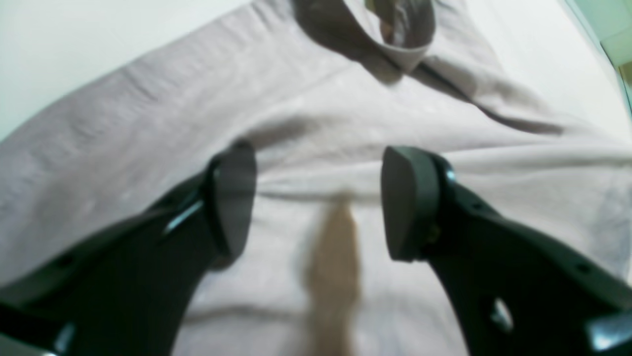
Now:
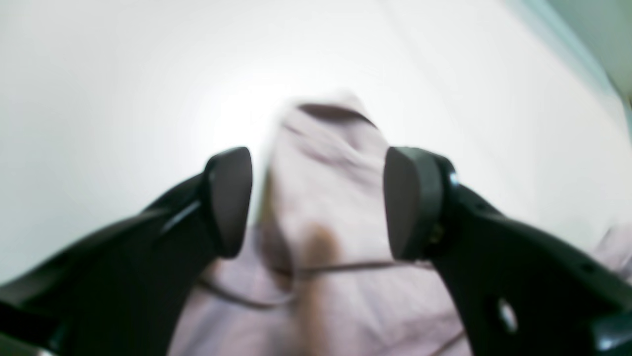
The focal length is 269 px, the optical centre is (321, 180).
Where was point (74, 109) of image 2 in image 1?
out of view
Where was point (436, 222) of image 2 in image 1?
on the gripper
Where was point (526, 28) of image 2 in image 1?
out of view
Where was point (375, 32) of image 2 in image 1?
out of view
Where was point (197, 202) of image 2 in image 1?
on the gripper
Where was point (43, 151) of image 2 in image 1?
out of view
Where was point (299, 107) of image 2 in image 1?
out of view
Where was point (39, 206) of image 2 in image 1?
out of view
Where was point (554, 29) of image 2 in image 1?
out of view
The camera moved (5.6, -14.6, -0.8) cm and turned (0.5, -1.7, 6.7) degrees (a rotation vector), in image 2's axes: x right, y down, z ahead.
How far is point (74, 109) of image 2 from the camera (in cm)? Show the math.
Match in image 1: out of view, so can't triangulate
Depth ≈ 13.6 cm
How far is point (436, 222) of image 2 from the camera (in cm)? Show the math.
Match in image 1: it moves with the camera, so can't triangulate
Depth ≈ 8.0 cm
